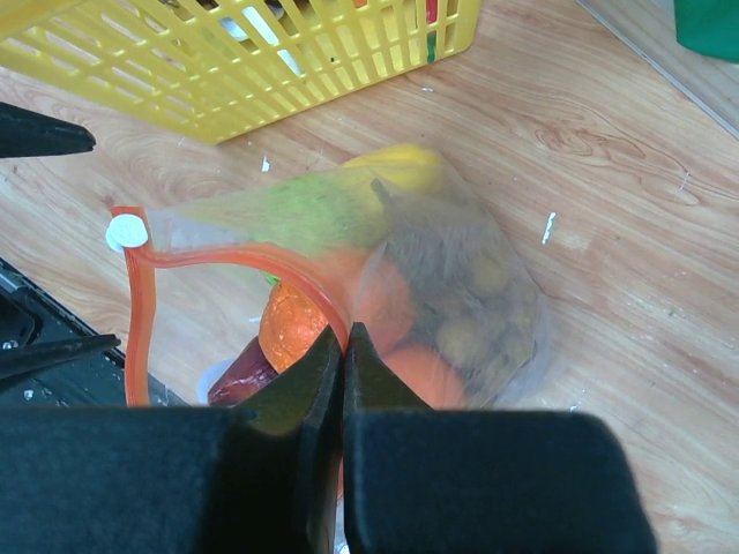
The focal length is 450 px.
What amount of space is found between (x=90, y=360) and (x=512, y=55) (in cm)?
48.1

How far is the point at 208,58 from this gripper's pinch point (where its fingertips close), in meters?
0.228

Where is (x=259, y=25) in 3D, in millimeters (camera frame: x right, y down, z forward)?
(-69, -160, 287)

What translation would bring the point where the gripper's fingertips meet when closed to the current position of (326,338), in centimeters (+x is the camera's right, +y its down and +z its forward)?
(-0.5, -0.2, -2.5)

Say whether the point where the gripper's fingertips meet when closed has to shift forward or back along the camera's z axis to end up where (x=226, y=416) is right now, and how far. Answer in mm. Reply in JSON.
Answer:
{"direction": "back", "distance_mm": 115}

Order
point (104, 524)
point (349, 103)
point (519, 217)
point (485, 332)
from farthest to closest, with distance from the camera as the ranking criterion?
1. point (349, 103)
2. point (519, 217)
3. point (485, 332)
4. point (104, 524)

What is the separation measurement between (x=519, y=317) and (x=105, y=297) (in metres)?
0.388

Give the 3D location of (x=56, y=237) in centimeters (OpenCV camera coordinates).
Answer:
(-32.3, -3.8, 46.3)

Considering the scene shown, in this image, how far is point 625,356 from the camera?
33.5 centimetres

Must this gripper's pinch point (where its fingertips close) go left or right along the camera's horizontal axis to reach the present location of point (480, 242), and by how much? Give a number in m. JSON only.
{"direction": "right", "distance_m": 0.095}

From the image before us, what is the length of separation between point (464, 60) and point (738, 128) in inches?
8.26

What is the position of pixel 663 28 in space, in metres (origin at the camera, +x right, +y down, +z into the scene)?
(0.209, -0.173, 0.312)

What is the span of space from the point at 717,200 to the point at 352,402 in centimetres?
37.0

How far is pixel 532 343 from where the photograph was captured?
1.118 ft

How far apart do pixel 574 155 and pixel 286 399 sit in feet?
1.139

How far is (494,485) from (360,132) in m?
0.393

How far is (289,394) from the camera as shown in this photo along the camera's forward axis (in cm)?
8.6

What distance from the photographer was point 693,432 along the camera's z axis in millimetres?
321

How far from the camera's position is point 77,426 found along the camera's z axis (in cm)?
3.3

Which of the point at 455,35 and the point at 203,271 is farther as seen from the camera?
the point at 203,271

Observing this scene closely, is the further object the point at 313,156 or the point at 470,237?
the point at 313,156

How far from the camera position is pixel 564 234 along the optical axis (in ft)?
1.155

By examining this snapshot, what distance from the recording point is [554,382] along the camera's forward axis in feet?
1.129

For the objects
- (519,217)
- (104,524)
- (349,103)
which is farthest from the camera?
(349,103)

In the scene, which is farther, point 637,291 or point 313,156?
point 313,156

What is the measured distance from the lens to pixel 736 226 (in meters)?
0.326

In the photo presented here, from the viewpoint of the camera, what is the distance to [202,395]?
1.310 feet
